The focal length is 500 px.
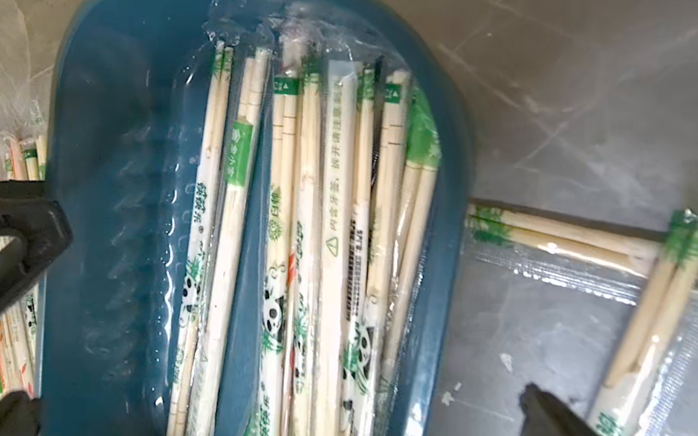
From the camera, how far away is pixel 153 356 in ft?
0.896

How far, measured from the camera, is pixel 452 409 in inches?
8.28

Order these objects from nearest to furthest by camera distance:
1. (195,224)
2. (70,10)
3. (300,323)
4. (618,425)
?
(618,425), (300,323), (195,224), (70,10)

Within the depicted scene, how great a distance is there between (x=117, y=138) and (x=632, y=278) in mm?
207

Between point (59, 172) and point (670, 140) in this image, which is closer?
point (670, 140)

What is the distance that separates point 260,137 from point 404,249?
82 mm

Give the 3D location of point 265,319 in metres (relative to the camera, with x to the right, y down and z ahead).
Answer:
(-0.037, 0.040, 0.223)

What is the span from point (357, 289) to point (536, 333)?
0.198 ft

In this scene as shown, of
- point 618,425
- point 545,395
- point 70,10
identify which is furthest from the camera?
point 70,10

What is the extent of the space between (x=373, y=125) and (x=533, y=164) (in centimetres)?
5.4

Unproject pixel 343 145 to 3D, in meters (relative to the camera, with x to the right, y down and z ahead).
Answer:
(-0.003, -0.026, 0.194)

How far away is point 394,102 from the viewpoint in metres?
0.184

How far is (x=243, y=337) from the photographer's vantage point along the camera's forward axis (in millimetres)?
249

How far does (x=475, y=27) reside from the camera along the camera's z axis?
17.9 centimetres

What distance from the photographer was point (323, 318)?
20.8 cm

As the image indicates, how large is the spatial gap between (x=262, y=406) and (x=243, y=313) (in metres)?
0.039

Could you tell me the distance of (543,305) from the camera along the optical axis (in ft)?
0.614

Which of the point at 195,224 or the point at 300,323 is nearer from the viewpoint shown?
the point at 300,323

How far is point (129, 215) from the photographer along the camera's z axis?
0.790 ft

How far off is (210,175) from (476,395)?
139 mm

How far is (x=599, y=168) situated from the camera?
0.560ft

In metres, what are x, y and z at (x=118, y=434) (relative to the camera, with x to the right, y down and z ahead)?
(-0.120, 0.104, 0.261)
